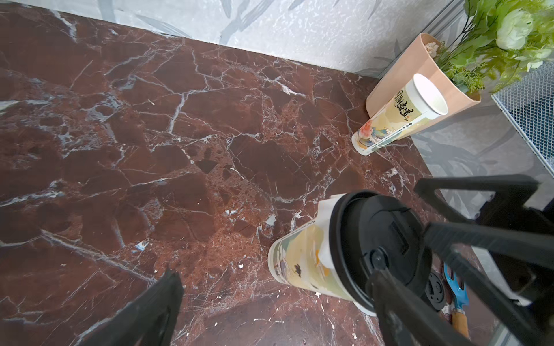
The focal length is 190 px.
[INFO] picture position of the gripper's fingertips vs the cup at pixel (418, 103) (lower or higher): lower
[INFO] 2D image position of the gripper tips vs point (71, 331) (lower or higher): higher
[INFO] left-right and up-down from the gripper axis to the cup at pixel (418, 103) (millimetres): 257 right, 33 up
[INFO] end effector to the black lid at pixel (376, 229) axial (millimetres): 49
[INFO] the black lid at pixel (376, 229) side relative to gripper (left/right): right
